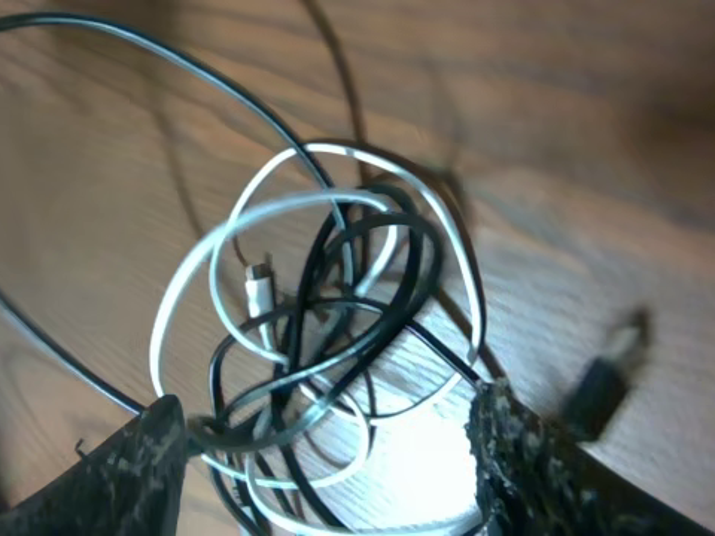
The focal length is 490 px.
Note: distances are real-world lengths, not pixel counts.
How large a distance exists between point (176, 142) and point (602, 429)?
217mm

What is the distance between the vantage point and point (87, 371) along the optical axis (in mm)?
311

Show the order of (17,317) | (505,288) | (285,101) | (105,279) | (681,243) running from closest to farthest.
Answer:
(681,243) → (505,288) → (285,101) → (105,279) → (17,317)

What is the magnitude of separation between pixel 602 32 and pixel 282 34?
0.385 ft

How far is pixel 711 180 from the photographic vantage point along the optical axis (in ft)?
0.447

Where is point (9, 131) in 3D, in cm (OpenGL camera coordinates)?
(-24.6, 9.7, -31.9)

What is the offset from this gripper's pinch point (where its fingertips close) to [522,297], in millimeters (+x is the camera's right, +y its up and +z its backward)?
(62, 25, -70)

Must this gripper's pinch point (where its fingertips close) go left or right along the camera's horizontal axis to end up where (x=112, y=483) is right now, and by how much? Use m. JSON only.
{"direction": "left", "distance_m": 0.030}

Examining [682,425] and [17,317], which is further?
[17,317]

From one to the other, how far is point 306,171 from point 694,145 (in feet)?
0.422

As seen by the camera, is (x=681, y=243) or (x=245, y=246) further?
(x=245, y=246)

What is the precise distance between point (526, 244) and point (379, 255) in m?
0.054

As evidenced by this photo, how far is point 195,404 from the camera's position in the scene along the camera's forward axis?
0.848 ft

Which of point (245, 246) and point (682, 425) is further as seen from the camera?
point (245, 246)

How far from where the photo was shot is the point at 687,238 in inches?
5.54

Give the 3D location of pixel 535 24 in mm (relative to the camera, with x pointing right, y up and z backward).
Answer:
(54, 74, -151)

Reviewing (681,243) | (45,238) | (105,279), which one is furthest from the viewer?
(45,238)

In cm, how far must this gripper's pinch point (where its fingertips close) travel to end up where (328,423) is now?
12.4

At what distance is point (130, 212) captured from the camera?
26.3 cm

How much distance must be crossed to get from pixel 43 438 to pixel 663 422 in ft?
1.343

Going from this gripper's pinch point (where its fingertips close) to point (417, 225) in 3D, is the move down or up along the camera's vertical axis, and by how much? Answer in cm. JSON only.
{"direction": "up", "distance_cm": 5.0}

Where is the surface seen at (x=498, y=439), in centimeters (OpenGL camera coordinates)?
(2.4, -2.9, -8.5)

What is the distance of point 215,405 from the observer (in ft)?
0.778

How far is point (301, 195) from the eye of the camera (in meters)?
0.203

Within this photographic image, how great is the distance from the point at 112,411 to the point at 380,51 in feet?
0.899

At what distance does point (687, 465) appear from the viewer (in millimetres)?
149

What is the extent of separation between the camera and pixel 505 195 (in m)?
0.163
